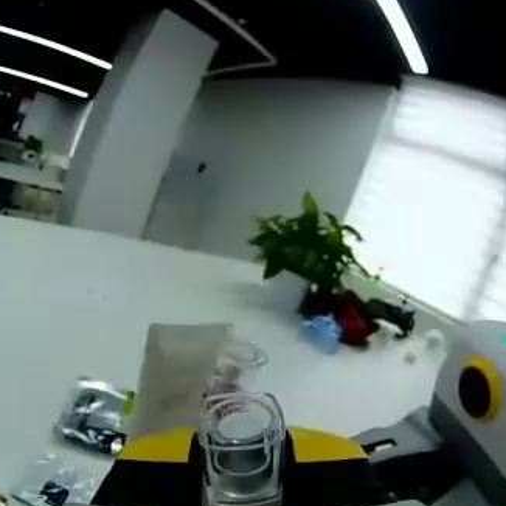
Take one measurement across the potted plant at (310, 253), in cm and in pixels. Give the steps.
Physical size ≈ 28.3 cm
Endpoints: (292, 217), (332, 296)
Apparent size = √((332 − 292)² + (296 − 217)²) = 89 px
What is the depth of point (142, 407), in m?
0.17
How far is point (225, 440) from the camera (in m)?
0.10
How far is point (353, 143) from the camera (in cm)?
228.7
